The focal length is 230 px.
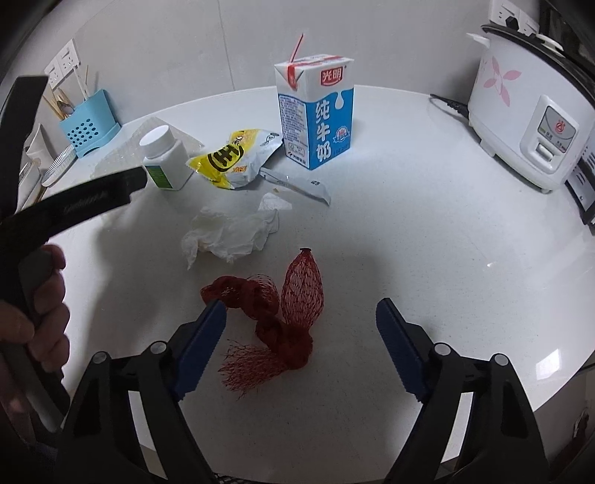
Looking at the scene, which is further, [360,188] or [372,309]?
[360,188]

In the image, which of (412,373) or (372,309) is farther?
(372,309)

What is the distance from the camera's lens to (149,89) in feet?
1.091

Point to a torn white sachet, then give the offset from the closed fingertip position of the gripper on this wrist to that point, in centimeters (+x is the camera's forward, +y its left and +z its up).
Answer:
(298, 184), offset (7.1, 0.6, 8.9)

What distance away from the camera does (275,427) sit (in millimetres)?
110

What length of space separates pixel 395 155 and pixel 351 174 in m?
0.068

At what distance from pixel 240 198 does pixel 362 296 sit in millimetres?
140

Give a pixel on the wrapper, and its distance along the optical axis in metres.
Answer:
(234,158), 0.226 metres

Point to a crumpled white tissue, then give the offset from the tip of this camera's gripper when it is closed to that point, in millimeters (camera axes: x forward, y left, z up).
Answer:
(230, 234), offset (42, 57, 43)

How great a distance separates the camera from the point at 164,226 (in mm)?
199

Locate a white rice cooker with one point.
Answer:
[527,112]

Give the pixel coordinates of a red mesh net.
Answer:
(290,340)

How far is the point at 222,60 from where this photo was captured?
314 millimetres

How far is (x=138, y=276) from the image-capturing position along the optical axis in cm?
17.0

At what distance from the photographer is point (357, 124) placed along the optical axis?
27.7 centimetres

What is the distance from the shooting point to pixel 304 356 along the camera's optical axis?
125 millimetres

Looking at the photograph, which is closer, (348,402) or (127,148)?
(348,402)

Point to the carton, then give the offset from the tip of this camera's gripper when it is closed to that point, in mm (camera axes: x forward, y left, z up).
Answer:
(316, 113), offset (49, -10, 150)

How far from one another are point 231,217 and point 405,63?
0.428 metres

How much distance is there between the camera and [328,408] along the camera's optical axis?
11.6 centimetres

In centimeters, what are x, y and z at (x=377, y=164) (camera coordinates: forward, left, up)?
(22.9, -8.0, 8.4)

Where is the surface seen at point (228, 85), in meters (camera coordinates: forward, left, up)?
(0.363, 0.150, 0.316)

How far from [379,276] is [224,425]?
0.154 metres
